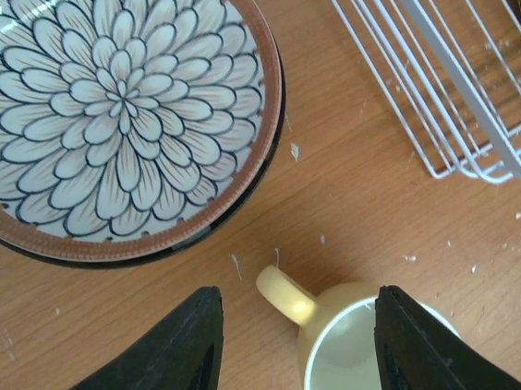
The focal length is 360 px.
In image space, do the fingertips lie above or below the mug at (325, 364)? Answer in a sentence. In the picture, the fingertips are above the mug at (325, 364).
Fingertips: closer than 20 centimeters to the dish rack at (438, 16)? Nope.
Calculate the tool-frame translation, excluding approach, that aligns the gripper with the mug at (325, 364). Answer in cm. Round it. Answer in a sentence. To line the gripper up with the mug at (325, 364) in its own frame, it should move 2 centimeters to the right and 16 centimeters down.
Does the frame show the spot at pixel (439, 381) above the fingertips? Nope.
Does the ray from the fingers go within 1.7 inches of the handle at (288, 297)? Nope.
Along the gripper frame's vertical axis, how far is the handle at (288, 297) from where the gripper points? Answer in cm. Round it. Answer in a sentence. For the arm to point straight at the handle at (288, 297), its up/down shift in the tool frame is 6 centimeters down.
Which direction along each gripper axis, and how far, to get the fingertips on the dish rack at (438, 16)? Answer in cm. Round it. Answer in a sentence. The fingertips will meet the dish rack at (438, 16) after a gripper-frame move of 12 centimeters to the right, 7 centimeters up and 27 centimeters forward.
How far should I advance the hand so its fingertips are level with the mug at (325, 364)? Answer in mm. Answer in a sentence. To be level with the mug at (325, 364), the gripper must still advance 105 millimeters.
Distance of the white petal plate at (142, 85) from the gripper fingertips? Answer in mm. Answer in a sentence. The gap between the jaw tips and the white petal plate at (142, 85) is about 202 millimeters.
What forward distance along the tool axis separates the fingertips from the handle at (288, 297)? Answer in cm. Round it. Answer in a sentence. Depth-wise, along the approach, the handle at (288, 297) lies in front of the fingers by 6 centimeters.
